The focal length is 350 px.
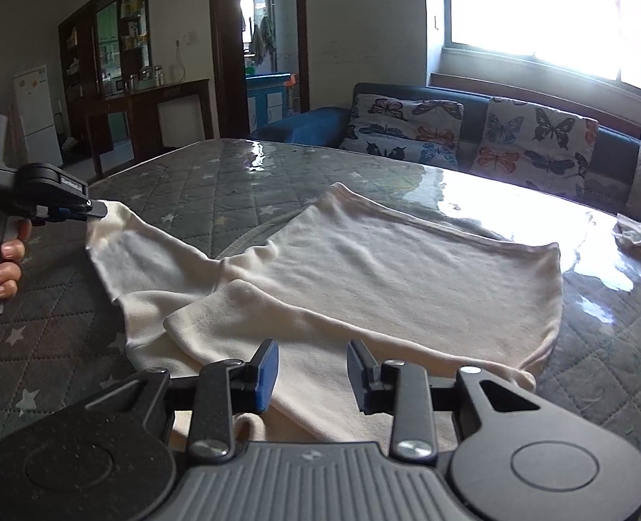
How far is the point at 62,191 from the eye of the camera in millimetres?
245

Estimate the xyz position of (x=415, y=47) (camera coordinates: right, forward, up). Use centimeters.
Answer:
(55.9, 170.1, 124.3)

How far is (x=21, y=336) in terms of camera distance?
22.5 centimetres

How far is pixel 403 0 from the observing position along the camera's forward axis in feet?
5.143

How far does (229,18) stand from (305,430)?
2.981 m

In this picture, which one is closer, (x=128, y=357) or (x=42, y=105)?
(x=128, y=357)

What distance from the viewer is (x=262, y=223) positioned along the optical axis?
0.392 meters

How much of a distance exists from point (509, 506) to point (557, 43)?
9.436 ft

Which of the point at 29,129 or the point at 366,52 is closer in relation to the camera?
the point at 366,52

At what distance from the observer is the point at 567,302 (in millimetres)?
259

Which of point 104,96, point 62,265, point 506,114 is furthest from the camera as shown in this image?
point 104,96

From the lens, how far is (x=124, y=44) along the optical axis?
2775mm

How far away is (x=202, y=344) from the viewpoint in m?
0.214

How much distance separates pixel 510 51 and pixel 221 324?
108.14 inches

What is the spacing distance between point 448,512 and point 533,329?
246 mm

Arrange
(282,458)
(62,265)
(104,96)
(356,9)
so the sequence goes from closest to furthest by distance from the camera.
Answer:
(282,458) → (62,265) → (356,9) → (104,96)

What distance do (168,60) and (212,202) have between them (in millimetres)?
2971

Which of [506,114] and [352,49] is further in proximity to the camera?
[352,49]

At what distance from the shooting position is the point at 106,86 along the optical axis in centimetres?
362.6

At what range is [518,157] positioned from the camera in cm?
146.0

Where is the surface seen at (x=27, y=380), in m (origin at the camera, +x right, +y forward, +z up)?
(-0.228, 0.186, -0.093)

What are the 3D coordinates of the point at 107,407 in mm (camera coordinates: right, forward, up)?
(-49, 64, -34)

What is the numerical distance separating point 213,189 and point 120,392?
1.502ft
